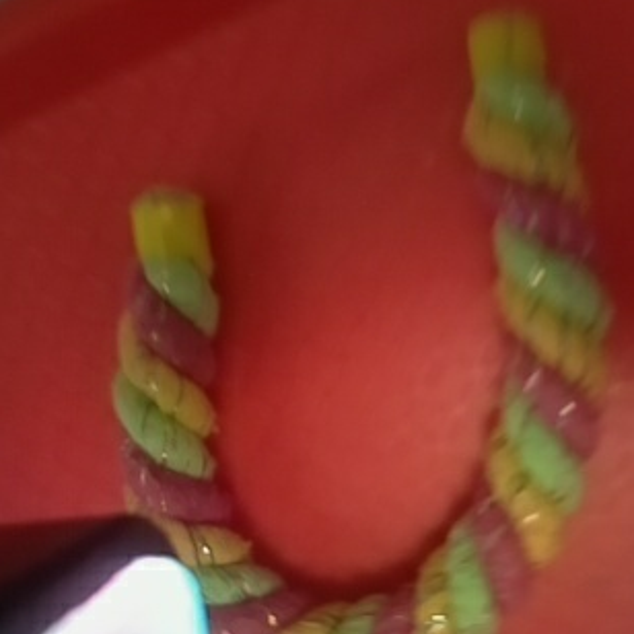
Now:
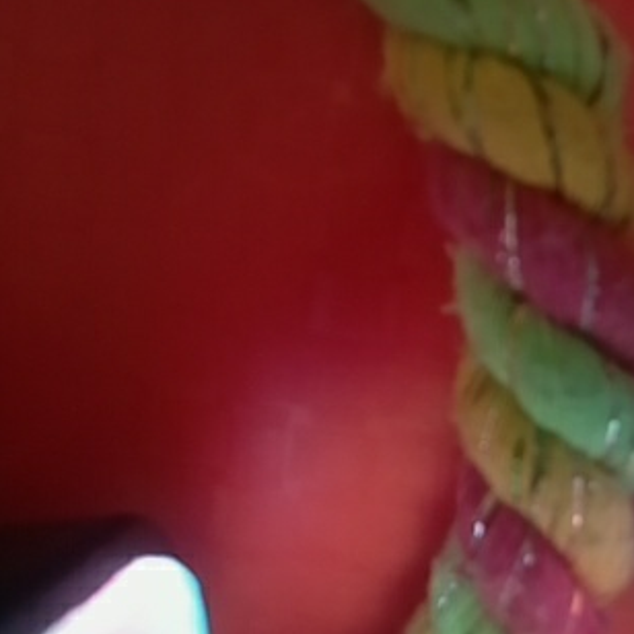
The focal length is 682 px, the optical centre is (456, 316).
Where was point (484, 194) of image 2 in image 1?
[531, 355]
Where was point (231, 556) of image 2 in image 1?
[346, 493]
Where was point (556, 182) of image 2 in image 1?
[564, 360]
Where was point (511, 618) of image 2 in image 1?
[487, 557]
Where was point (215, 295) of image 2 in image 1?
[382, 356]
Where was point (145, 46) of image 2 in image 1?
[386, 225]
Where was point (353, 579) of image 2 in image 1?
[406, 524]
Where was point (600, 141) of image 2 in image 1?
[588, 347]
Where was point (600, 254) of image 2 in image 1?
[575, 396]
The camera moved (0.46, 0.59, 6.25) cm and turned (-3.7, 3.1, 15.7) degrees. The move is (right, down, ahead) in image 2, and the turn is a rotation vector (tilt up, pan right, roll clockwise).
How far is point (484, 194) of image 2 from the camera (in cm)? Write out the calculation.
Same point in image 1: (531, 355)
Lens distortion: small
With the camera's turn undone = (531, 355) rotated by (3.7, -3.1, -15.7) degrees = (496, 295)
Parallax in y = 295 − 194 = 101 px
Pixels from centre = 295 − 316 = -21 px
Depth = (focal length × move down − pixels from centre × move ahead) ÷ parallax = (682 × 0.59 − (-21) × 6.25) ÷ 101 = (402.38 − (-131.25)) ÷ 101 = 533.63 ÷ 101 = 5.3 cm
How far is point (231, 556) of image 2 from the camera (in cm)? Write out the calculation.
Same point in image 1: (346, 493)
Lens distortion: small
With the camera's turn undone = (346, 493) rotated by (3.7, -3.1, -15.7) degrees = (356, 476)
Parallax in x = 356 − 231 = 125 px
Pixels from centre = 356 − 456 = -100 px
Depth = (focal length × move right − pixels from centre × move ahead) ÷ parallax = (682 × 0.46 − (-100) × 6.25) ÷ 125 = (313.72 − (-625)) ÷ 125 = 938.72 ÷ 125 = 7.5 cm
